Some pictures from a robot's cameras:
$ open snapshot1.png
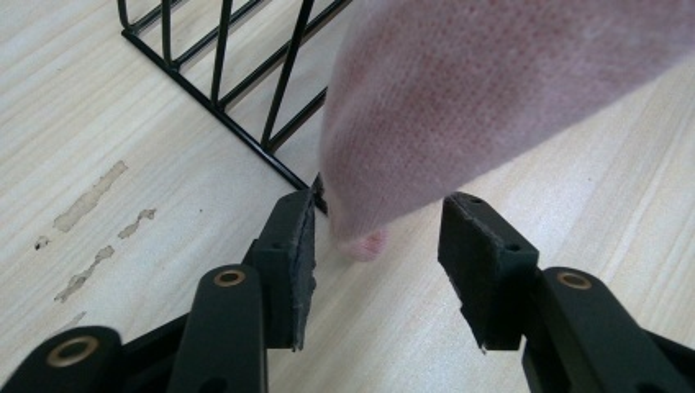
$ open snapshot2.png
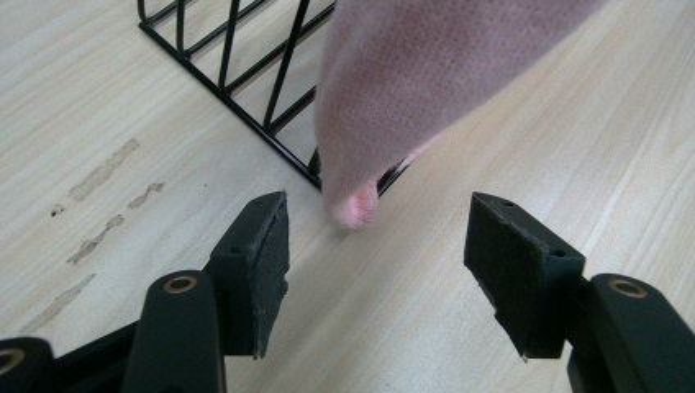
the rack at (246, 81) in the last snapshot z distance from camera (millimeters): 192
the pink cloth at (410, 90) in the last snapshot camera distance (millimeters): 80
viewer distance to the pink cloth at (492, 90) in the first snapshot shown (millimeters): 56
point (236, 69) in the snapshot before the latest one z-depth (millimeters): 180
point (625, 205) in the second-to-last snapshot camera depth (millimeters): 179
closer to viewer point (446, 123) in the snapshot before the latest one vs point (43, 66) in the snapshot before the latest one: point (446, 123) in the snapshot before the latest one
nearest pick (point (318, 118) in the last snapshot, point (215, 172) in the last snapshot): point (318, 118) in the last snapshot
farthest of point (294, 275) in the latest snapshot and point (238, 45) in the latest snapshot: point (238, 45) in the latest snapshot
